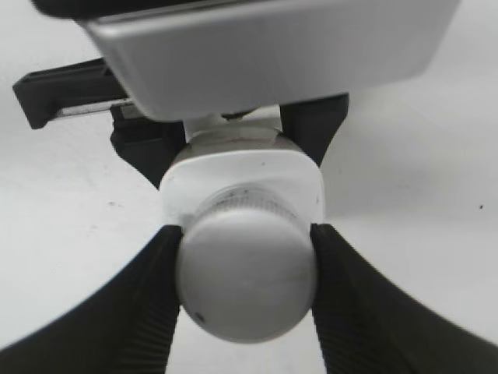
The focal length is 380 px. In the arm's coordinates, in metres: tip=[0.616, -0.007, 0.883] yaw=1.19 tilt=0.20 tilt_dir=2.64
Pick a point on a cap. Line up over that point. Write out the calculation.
Cap: pixel (247, 282)
Spot straight below the gripper: (247, 252)
Error right in the picture ≈ -0.001 m
Error up in the picture ≈ 0.002 m
Picture right, in the arm's axes = (cos(yaw), sin(yaw)) = (cos(1.19), sin(1.19)) = (0.372, 0.928)
Picture up, in the arm's axes = (-sin(yaw), cos(yaw)) = (-0.928, 0.372)
Move = error right × picture right + error up × picture up = -0.001 × (0.372, 0.928) + 0.002 × (-0.928, 0.372) = (-0.002, 0.000) m
Target = tip + move = (0.616, -0.007) + (-0.002, 0.000) = (0.614, -0.007) m
Distance to move = √((-0.002)² + 0.000²) = 0.002 m
Lined up before moving (within 0.02 m)? 0.002 < 0.02, so yes
